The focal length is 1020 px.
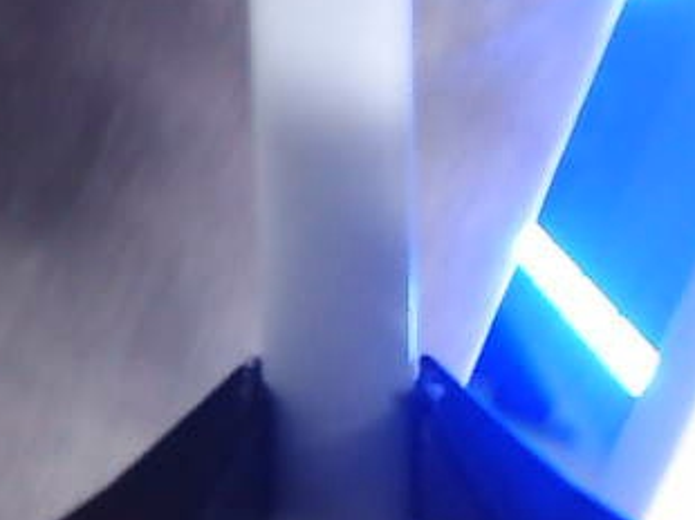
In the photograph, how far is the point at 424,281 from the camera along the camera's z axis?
0.205 m

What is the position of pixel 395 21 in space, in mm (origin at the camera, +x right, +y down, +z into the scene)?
(5, -26, 109)

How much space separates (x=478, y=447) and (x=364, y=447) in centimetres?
1.6

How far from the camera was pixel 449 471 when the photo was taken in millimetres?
105

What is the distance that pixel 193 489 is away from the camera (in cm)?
9.7

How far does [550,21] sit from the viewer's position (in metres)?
0.194

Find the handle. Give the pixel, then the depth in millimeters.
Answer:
(328, 97), 110 millimeters

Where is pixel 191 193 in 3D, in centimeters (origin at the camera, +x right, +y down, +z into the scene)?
(-3.0, -1.3, 19.3)

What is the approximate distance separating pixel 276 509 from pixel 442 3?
4.28 inches

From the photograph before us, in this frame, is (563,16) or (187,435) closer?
(187,435)

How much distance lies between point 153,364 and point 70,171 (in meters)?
0.041

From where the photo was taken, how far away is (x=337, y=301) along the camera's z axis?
0.114 meters

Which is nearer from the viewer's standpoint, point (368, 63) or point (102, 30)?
point (368, 63)

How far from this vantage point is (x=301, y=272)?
11.4 centimetres

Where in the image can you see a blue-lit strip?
[660,144]

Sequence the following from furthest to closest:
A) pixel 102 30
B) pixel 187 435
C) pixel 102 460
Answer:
pixel 102 460 > pixel 102 30 > pixel 187 435

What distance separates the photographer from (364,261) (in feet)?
0.371

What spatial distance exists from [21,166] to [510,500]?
4.96 inches

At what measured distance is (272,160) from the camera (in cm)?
11.2
